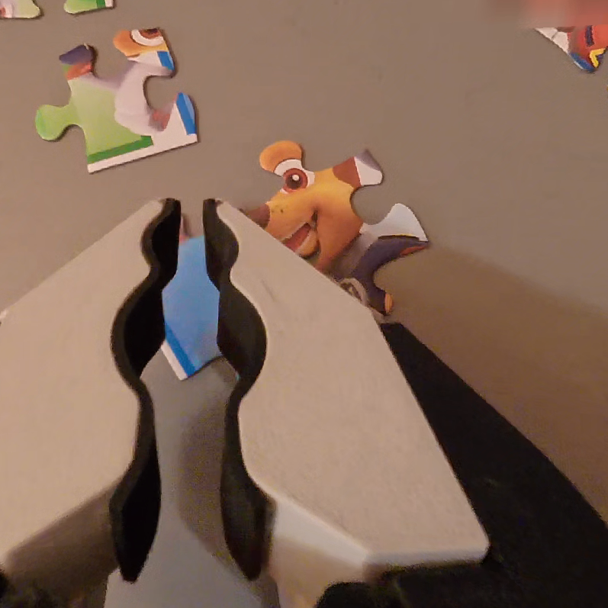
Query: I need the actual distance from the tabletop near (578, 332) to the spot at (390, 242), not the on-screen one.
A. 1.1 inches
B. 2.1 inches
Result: B.
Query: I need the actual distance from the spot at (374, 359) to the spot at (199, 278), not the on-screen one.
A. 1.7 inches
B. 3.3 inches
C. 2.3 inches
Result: B.
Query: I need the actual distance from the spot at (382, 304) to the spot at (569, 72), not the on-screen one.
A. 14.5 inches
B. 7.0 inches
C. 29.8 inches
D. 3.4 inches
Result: D.
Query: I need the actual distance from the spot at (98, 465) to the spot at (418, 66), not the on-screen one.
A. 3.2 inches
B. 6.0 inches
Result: B.
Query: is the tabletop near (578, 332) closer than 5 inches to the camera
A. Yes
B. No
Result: B.
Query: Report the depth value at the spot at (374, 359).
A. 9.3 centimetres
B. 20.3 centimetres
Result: A.
